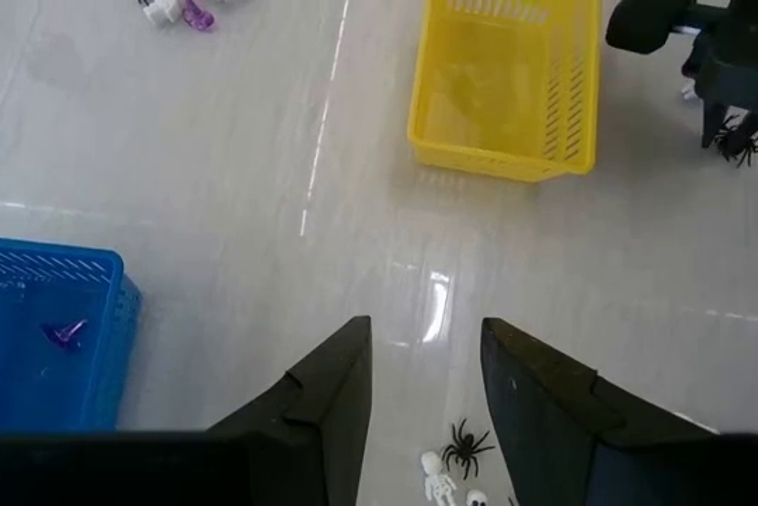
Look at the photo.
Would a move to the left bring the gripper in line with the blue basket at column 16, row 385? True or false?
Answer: True.
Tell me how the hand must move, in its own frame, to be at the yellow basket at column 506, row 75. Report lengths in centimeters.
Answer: 7.7 centimeters to the right, 6.8 centimeters up, 26.7 centimeters forward.
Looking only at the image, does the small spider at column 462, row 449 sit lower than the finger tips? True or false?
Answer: True.
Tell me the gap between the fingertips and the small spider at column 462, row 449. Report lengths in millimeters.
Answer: 204 millimeters.
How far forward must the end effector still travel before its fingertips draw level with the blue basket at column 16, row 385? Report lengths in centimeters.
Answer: 12.7 centimeters.
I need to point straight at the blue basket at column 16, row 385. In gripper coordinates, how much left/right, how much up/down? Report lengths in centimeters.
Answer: 23.0 centimeters to the left, 10.7 centimeters down.
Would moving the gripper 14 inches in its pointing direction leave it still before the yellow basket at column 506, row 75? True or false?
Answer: False.
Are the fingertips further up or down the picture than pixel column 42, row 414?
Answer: Up.
